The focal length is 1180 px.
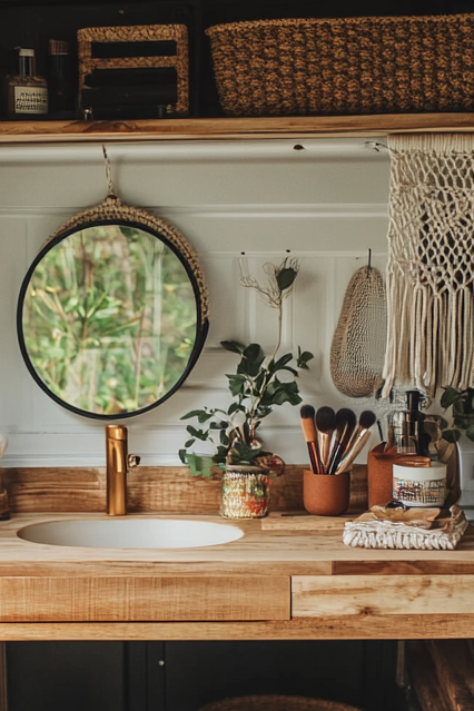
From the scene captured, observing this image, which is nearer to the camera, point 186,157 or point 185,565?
point 185,565

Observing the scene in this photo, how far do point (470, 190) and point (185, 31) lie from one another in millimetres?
739

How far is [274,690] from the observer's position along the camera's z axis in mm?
2959

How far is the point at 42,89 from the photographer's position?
2.74 m

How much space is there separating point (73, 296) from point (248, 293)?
426 millimetres

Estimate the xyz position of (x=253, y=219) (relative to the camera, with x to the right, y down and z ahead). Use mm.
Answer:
(37, -325, 2904)

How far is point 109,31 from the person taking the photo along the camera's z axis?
2.71m

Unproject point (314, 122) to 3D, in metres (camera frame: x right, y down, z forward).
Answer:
(0.17, -0.51, 2.69)

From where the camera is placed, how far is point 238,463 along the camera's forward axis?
2765 mm

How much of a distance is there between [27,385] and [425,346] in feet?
3.18

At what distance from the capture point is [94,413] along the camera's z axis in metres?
2.89

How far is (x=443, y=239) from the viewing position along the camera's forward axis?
9.18 ft

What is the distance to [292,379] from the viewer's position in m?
2.93

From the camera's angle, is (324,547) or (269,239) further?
(269,239)

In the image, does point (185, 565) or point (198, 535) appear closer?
point (185, 565)

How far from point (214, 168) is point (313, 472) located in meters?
0.77

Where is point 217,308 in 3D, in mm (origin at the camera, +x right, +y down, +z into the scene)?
(-49, -112, 2904)

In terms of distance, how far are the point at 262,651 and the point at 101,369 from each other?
822 mm

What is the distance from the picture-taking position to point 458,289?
2811 millimetres

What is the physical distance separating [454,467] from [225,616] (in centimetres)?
86

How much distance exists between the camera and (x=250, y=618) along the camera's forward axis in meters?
2.29
